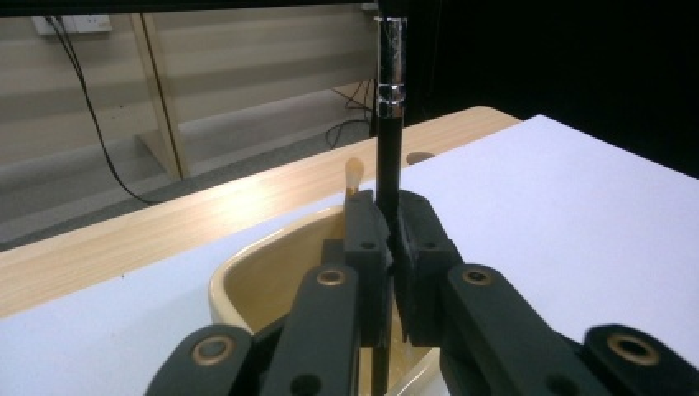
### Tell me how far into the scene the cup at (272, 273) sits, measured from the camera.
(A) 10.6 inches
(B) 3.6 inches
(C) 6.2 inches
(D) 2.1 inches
(C) 6.2 inches

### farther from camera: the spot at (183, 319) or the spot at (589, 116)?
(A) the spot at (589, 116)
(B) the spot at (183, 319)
(A) the spot at (589, 116)

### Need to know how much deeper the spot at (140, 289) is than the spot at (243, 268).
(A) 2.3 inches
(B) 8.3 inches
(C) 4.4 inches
(C) 4.4 inches

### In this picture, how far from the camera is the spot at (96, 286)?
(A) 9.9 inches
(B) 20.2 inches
(A) 9.9 inches

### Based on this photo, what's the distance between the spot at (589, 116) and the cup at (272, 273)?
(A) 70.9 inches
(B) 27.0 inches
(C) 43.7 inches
(C) 43.7 inches

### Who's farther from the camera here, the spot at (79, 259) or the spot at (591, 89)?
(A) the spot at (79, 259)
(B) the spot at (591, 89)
(B) the spot at (591, 89)

